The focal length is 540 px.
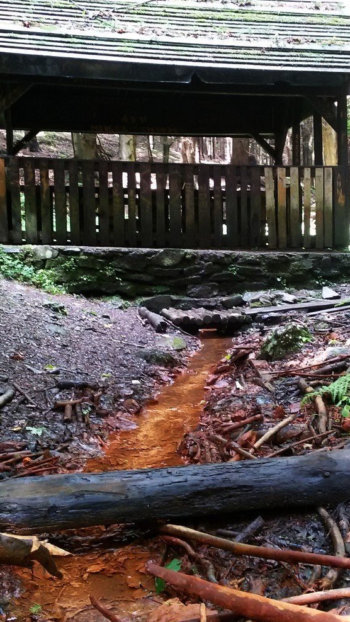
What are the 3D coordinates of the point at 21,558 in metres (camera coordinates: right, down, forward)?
(-0.71, 1.14, 2.55)

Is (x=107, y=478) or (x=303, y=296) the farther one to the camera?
(x=303, y=296)

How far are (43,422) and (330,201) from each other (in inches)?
269

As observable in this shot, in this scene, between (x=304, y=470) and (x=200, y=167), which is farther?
(x=200, y=167)

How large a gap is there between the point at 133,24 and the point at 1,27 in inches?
84.8

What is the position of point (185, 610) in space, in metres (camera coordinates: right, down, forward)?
(0.05, 1.33, 2.43)

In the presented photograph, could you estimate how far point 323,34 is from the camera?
364 inches

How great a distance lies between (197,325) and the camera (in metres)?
8.44

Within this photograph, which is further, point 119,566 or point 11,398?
point 11,398

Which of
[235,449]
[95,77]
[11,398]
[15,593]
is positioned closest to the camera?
[15,593]

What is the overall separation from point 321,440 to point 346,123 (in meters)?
7.01

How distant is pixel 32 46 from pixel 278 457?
736 cm

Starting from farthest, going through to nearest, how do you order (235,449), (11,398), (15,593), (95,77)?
(95,77)
(11,398)
(235,449)
(15,593)

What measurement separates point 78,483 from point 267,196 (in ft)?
24.2

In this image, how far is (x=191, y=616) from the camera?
7.71 ft

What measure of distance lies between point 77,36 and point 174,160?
58.2 feet

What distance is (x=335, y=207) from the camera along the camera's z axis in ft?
31.1

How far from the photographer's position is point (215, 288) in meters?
9.48

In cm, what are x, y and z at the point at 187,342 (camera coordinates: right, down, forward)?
(19, 45, 791)

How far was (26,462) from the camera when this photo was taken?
12.6 feet

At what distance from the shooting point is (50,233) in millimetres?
9044

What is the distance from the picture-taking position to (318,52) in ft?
28.9

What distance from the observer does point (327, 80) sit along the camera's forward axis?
8.61m
